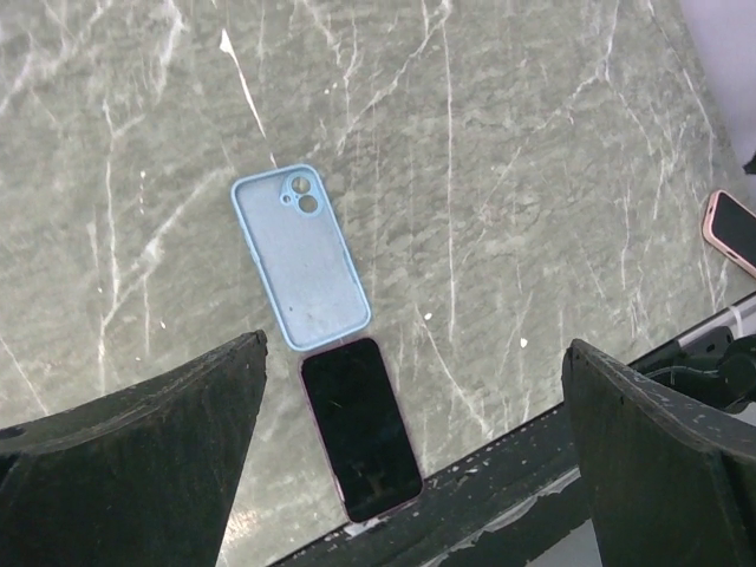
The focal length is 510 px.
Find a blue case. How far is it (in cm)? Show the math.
Location: (291, 230)
Endpoints: (269, 172), (333, 341)
Size in pixels = √((333 - 269)² + (341 - 172)²) = 181 px
True size ≈ 15.4 cm
Distance = focal length × true size / size in pixels = 510 × 15.4 / 181 = 43.4 cm
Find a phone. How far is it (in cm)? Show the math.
Location: (346, 384)
Endpoints: (335, 348), (388, 510)
Size in pixels = √((388 - 335)² + (510 - 348)²) = 170 px
True size ≈ 14.4 cm
Distance = focal length × true size / size in pixels = 510 × 14.4 / 170 = 43.2 cm
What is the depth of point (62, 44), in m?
0.39
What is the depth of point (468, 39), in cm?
54.0
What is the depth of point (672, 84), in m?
0.66
